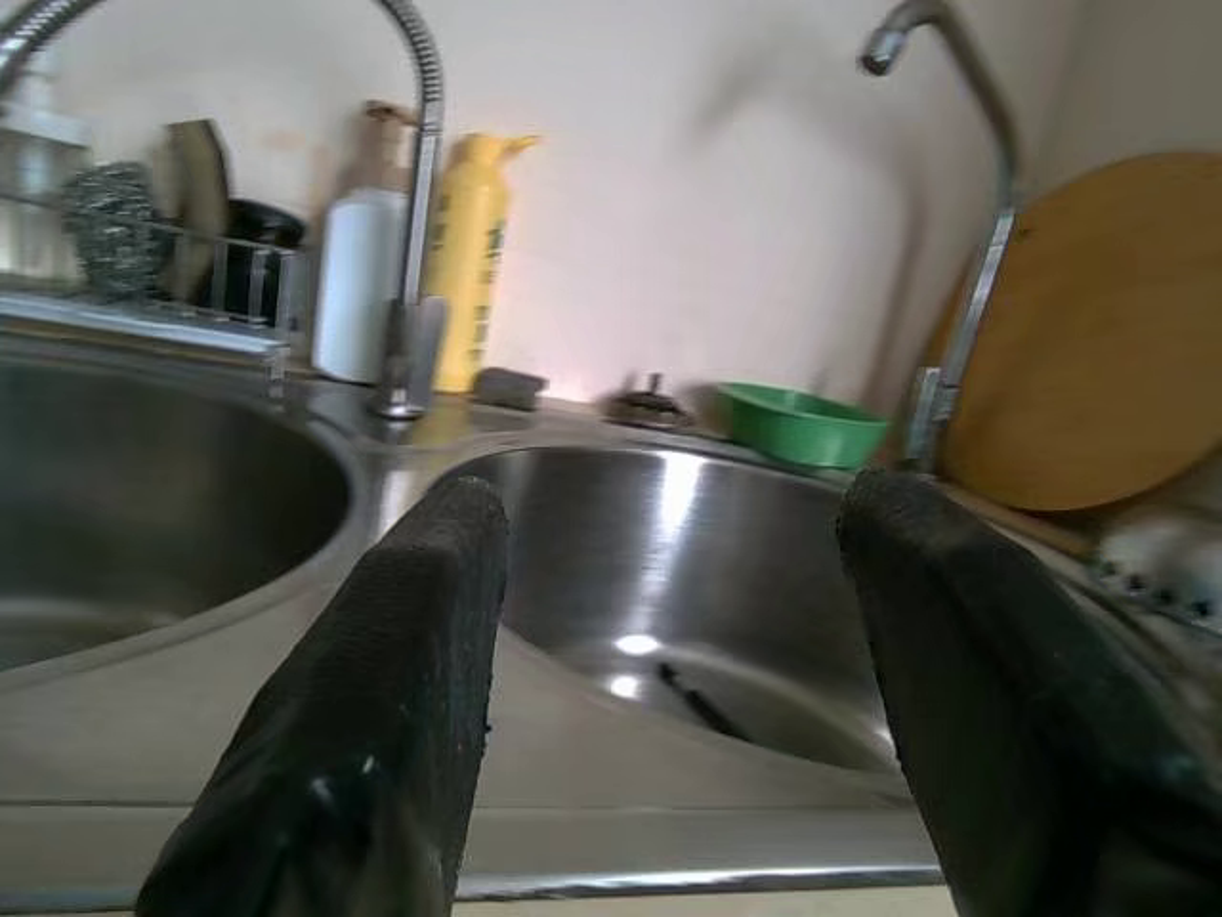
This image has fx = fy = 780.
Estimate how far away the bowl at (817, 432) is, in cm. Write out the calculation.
True span ~ 12.3 cm
Endpoints: (728, 410), (876, 447)
Span in pixels = sqrt((876 - 728)**2 + (447 - 410)**2) = 153 px
Distance = focal length * true span / span in pixels = 780 * 12.3 / 153 = 62.7 cm
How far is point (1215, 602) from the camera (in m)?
0.40
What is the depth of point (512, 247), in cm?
60.7
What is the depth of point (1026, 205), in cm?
69.7
